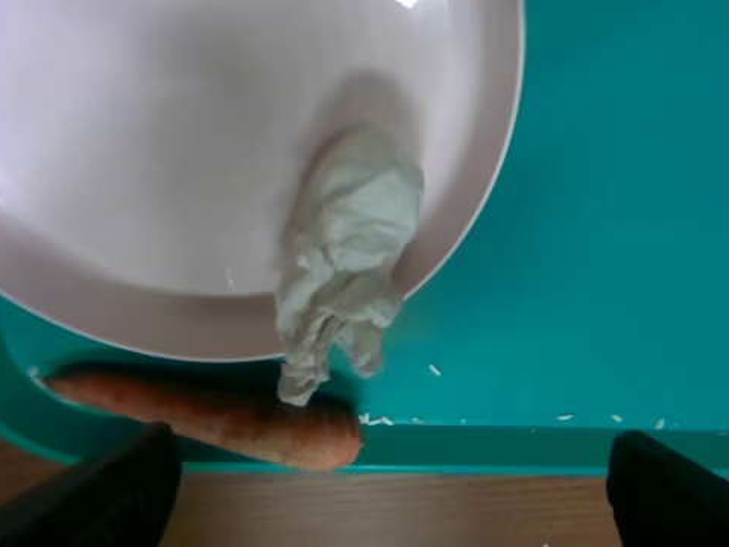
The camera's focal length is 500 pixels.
<question>With the camera held level facing north, which way from centre lies the teal tray at <653, 294>, west or east?</question>
<answer>East</answer>
<question>Where should a robot be, left or right of the round white plate at <123, 120>, to pull it away from the side edge of the picture it's nearest?</question>
<answer>Right</answer>
<question>Trimming one side off the image so that the part of the round white plate at <123, 120> is cut out, which side goes, the left or right?</question>
<answer>Left</answer>
